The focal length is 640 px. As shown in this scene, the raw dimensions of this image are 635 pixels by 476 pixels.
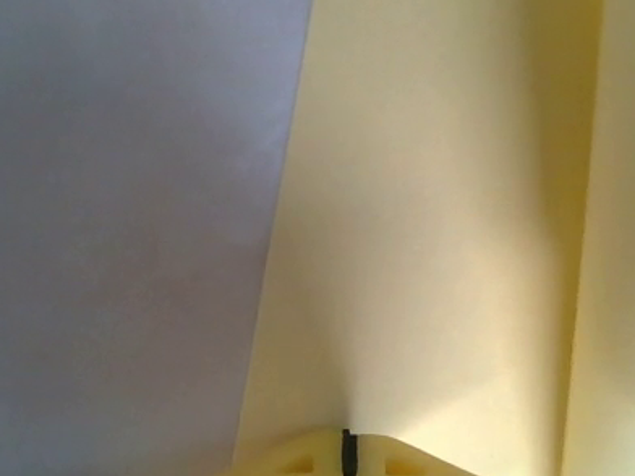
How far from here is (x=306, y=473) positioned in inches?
3.14

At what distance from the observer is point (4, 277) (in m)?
0.065

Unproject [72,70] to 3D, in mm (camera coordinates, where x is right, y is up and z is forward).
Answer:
(-22, 15, 59)

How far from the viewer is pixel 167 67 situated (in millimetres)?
62

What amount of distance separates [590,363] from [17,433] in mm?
88

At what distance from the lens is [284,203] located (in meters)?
0.074

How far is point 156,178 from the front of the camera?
6.7cm

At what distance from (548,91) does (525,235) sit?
2.1cm

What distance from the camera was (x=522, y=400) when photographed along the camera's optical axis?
0.353ft

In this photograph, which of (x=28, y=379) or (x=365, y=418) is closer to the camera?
(x=28, y=379)

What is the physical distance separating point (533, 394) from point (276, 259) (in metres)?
0.058

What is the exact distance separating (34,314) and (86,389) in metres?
0.012

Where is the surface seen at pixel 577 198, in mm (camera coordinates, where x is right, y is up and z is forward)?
(38, 6, 90)

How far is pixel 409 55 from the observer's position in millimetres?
69

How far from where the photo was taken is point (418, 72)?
70mm

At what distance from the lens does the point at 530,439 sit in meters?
0.115

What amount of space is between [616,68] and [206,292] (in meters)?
0.059

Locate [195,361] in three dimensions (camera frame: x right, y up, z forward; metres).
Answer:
(-0.015, -0.015, 0.080)

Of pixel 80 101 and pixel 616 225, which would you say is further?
pixel 616 225

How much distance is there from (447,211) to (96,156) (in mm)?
43

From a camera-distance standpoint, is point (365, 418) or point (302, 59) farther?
point (365, 418)
